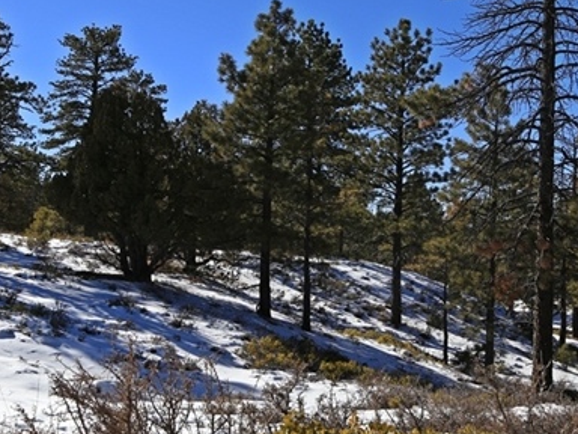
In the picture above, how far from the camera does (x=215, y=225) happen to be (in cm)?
1810

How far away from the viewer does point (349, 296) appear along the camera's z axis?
26.8m

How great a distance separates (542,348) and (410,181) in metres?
14.1

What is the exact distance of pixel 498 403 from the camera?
3.95m

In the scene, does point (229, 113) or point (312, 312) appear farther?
point (312, 312)

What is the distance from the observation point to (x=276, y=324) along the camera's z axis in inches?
716

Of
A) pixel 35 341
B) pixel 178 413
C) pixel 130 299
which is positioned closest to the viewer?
pixel 178 413

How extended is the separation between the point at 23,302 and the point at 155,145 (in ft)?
17.5

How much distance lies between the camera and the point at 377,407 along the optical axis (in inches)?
241

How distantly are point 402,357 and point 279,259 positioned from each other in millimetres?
4664

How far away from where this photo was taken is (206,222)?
709 inches

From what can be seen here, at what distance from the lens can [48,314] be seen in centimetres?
1419

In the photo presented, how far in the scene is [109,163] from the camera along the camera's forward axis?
17732 millimetres

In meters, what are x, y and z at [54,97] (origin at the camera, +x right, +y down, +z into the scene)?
(-9.51, -4.94, 28.67)

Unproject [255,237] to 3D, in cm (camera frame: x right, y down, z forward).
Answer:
(-89, 53, 1885)

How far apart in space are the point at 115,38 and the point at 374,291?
14.9 metres

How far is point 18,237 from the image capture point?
24333 mm

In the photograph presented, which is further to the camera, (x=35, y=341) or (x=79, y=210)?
(x=79, y=210)

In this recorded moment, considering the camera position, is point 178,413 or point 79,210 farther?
point 79,210

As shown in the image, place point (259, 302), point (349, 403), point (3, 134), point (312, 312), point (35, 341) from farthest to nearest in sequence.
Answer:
point (3, 134) > point (312, 312) > point (259, 302) > point (35, 341) > point (349, 403)

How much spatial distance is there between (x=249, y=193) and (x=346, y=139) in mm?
5247

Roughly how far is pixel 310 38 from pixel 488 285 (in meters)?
10.1

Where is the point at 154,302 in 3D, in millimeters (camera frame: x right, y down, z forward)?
(-3214, 2025, 17054)
